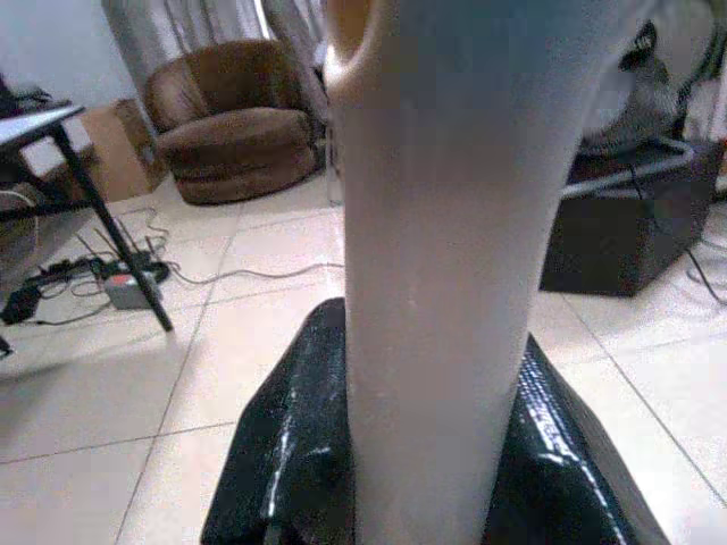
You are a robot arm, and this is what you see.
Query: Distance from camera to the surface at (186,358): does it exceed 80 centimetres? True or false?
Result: True.
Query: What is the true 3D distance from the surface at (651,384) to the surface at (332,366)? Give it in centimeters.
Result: roughly 108 centimetres
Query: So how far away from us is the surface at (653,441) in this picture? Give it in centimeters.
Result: Looks like 85 centimetres.
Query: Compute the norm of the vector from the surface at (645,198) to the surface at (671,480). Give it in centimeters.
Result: About 56 centimetres.
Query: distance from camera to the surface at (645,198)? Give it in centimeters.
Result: Maybe 99 centimetres.
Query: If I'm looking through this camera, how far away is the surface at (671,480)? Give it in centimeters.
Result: 79 centimetres from the camera.
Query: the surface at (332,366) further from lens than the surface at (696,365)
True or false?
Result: False.
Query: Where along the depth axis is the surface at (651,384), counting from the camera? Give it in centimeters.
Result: Looks like 94 centimetres.
